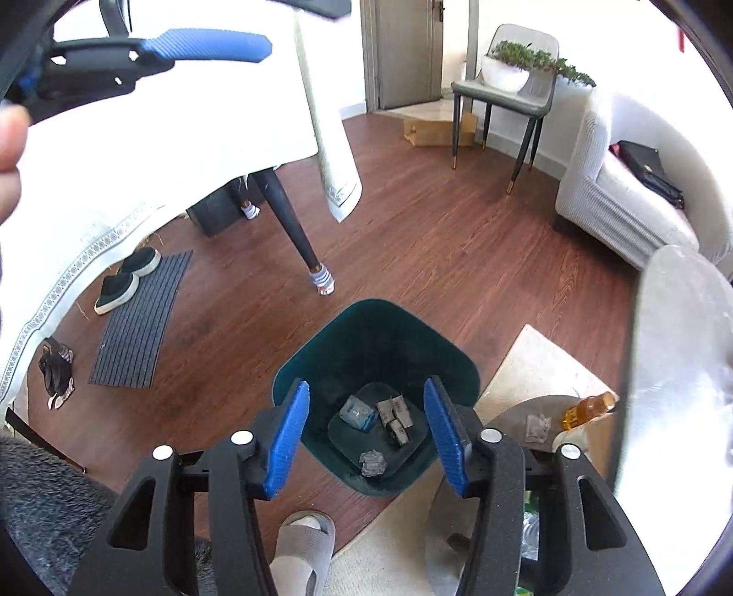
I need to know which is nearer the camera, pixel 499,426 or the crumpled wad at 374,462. Pixel 499,426.
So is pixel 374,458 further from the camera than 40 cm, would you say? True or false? True.
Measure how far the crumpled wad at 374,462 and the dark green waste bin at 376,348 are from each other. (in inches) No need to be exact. 9 in.
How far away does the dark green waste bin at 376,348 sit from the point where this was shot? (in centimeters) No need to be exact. 50 cm.
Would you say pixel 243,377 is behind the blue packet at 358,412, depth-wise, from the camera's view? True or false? True.
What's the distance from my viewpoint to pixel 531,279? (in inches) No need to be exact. 31 in.
